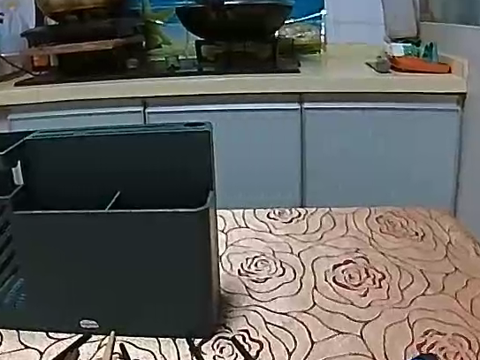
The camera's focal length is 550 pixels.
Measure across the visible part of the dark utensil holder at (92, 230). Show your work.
Physical size ≈ 16.9 cm
Edge pixels: (80, 130), (90, 331)
Apparent size = √((90 - 80)² + (331 - 130)²) = 201 px
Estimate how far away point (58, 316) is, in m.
0.457
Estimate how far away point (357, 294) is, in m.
0.483
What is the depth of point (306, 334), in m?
0.434
